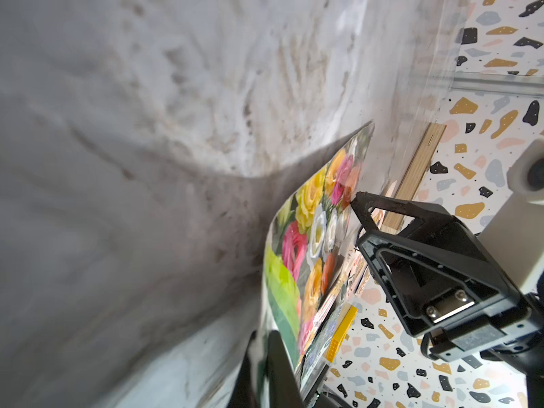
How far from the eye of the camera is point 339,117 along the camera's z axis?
110mm

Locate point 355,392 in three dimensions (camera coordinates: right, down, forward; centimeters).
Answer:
(29.4, 62.5, 79.2)

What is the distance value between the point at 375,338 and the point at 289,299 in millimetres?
796

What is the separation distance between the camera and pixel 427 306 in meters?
0.153

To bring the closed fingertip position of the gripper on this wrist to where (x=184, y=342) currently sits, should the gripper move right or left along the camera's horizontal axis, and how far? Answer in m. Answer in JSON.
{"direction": "left", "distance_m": 0.029}

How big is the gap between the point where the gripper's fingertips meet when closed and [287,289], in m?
0.023

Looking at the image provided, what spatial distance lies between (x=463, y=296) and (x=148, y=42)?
18.7 cm

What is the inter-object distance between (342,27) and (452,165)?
2.327 feet

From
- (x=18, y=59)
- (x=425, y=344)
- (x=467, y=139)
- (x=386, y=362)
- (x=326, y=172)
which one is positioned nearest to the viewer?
(x=18, y=59)

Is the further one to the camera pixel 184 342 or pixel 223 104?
pixel 184 342

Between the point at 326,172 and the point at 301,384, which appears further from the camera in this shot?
the point at 301,384

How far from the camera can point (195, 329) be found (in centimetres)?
7.9

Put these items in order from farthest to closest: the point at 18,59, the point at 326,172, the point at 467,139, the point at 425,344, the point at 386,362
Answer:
the point at 386,362 > the point at 467,139 > the point at 425,344 > the point at 326,172 > the point at 18,59

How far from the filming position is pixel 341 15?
0.081 metres

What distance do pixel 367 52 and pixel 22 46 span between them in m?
0.119

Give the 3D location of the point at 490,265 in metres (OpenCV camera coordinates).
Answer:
(0.136, 0.036, 0.143)

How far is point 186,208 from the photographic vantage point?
58 mm

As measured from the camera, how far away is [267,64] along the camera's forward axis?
62 mm

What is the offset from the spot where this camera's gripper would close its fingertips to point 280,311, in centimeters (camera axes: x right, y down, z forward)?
(0.5, -0.9, 0.6)

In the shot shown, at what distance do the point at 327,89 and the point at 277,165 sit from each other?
36 millimetres

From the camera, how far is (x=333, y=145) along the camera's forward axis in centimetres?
11.7

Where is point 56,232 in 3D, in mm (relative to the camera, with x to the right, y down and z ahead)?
(-36, 5, 38)

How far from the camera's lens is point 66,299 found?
1.68 inches

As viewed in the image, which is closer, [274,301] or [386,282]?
[274,301]

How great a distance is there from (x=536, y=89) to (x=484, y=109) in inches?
3.32

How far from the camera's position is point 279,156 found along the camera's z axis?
0.083m

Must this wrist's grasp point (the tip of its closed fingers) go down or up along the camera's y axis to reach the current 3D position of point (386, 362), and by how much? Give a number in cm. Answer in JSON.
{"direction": "down", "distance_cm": 42.7}
